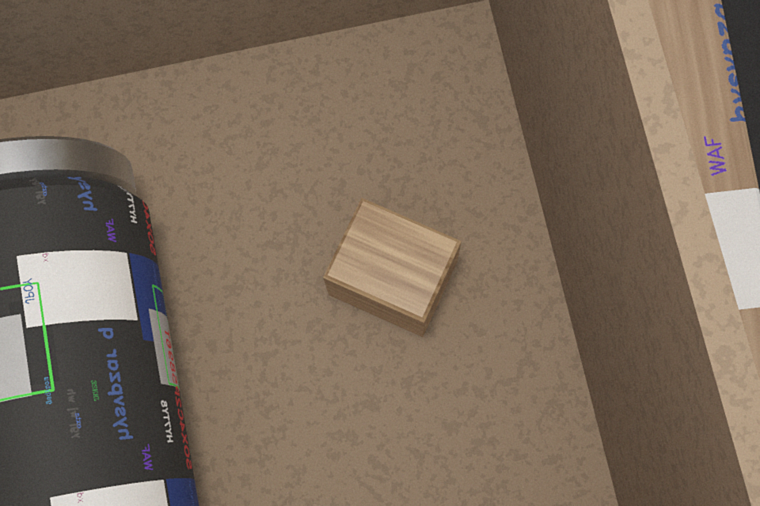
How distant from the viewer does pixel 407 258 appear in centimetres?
41.9

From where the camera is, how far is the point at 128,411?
1.209ft

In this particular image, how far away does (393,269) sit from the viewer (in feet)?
1.373

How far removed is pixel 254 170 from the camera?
46.5 centimetres

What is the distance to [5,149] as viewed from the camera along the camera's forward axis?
14.96 inches

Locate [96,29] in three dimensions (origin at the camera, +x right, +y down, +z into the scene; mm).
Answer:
(-108, -85, 434)

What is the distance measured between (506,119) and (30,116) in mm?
196

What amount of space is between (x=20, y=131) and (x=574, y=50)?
0.242 metres

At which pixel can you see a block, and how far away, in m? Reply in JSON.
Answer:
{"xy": [392, 266], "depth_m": 0.419}

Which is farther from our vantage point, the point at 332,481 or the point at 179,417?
the point at 332,481

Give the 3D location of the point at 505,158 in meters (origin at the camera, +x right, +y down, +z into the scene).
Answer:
(0.051, -0.038, 0.464)

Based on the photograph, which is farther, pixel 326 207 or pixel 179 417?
pixel 326 207

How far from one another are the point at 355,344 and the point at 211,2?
0.466ft

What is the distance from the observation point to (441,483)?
43.3 centimetres

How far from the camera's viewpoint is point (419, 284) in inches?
16.42

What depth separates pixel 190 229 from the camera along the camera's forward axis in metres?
0.460

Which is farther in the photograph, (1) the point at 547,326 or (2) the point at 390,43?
(2) the point at 390,43

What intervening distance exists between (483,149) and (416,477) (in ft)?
0.440
